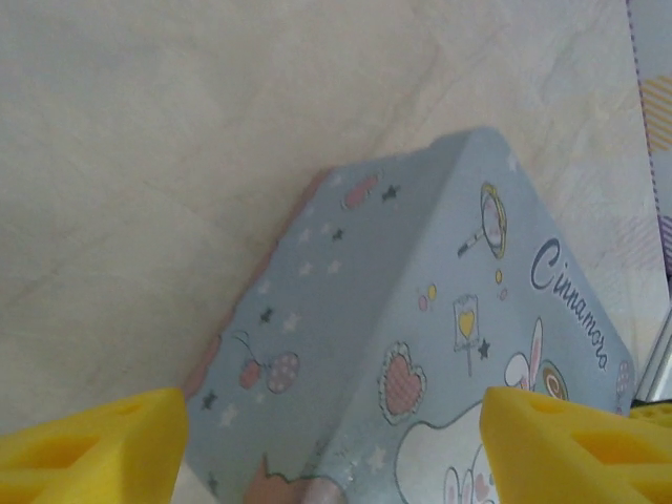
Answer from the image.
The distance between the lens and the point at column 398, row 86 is 20cm.
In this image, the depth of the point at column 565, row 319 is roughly 15cm.
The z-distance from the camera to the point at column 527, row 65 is 28cm.
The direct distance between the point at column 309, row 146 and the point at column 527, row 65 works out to 20cm.
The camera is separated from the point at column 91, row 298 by 12cm.
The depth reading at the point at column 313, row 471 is 8cm.
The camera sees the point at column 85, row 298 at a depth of 12cm.
